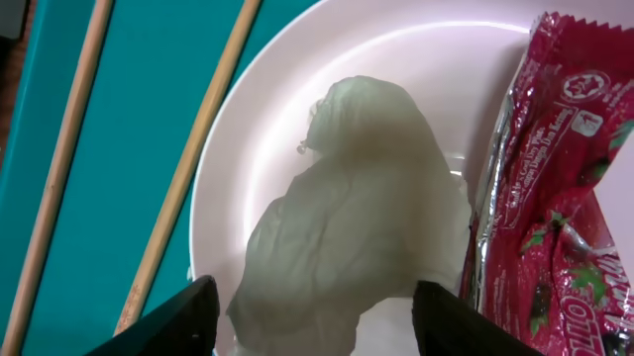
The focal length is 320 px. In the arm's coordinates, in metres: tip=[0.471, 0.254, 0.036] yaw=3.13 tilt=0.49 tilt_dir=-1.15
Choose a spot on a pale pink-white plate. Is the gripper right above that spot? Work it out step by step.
Pale pink-white plate: pixel (397, 59)
Spot straight below the gripper: (326, 275)
Error right in the image ≈ 0.024 m
Error up in the image ≈ 0.075 m
Image right, in the arm's axes = (cos(yaw), sin(yaw)) = (cos(3.13), sin(3.13)) = (-1.000, 0.012)
Image up, in the arm's axes = (-sin(yaw), cos(yaw)) = (-0.012, -1.000)
Move = error right × image right + error up × image up = 0.024 × (-1.000, 0.012) + 0.075 × (-0.012, -1.000) = (-0.025, -0.075) m
Goal = tip + move = (0.471, 0.254) + (-0.025, -0.075) = (0.446, 0.179) m
Distance to move = √((-0.025)² + (-0.075)²) = 0.079 m
Lined up (within 0.02 m)? 0.079 ≥ 0.02, so no
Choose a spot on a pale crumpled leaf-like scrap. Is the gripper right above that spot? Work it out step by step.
Pale crumpled leaf-like scrap: pixel (346, 207)
Spot straight below the gripper: (326, 275)
Error right in the image ≈ 0.007 m
Error up in the image ≈ 0.024 m
Image right, in the arm's axes = (cos(yaw), sin(yaw)) = (cos(3.13), sin(3.13)) = (-1.000, 0.012)
Image up, in the arm's axes = (-sin(yaw), cos(yaw)) = (-0.012, -1.000)
Move = error right × image right + error up × image up = 0.007 × (-1.000, 0.012) + 0.024 × (-0.012, -1.000) = (-0.007, -0.024) m
Goal = tip + move = (0.471, 0.254) + (-0.007, -0.024) = (0.464, 0.230) m
Distance to move = √((-0.007)² + (-0.024)²) = 0.025 m
Lined up (within 0.02 m)? 0.025 ≥ 0.02, so no
